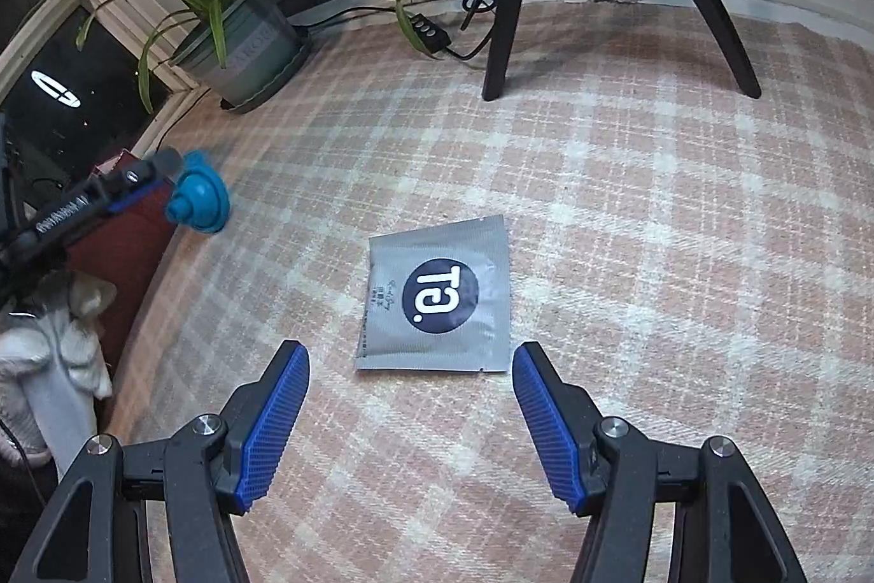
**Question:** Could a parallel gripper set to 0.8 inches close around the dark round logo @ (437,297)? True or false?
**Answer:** False

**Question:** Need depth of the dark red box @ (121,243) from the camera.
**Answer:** 33.1 centimetres.

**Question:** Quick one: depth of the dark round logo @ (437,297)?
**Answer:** Looks like 18.4 centimetres.

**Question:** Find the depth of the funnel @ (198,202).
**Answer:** It's roughly 29.4 centimetres from the lens.

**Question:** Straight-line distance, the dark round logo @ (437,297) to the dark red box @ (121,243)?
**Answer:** Roughly 34.5 centimetres.

